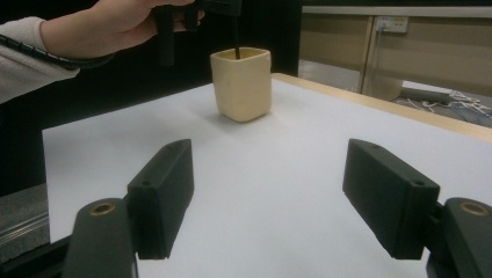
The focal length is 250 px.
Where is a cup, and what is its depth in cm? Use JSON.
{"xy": [241, 77], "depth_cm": 39.7}
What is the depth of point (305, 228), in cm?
24.4
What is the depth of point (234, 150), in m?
0.37
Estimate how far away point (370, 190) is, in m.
0.09
